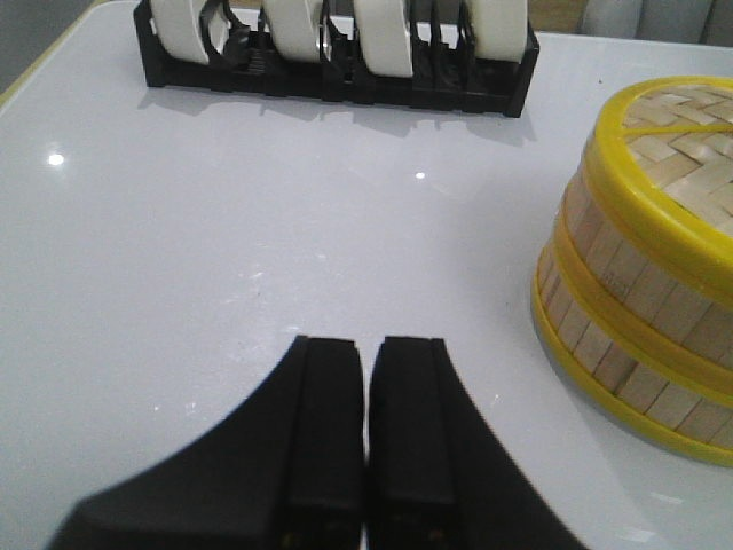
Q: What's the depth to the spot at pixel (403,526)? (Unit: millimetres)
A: Its depth is about 73 millimetres.
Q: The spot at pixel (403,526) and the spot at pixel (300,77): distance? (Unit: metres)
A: I'd say 0.567 metres.
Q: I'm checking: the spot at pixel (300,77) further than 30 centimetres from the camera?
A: yes
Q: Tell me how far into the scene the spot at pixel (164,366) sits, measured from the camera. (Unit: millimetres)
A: Somewhere near 358 millimetres.
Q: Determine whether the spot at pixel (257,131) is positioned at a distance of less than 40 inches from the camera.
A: yes
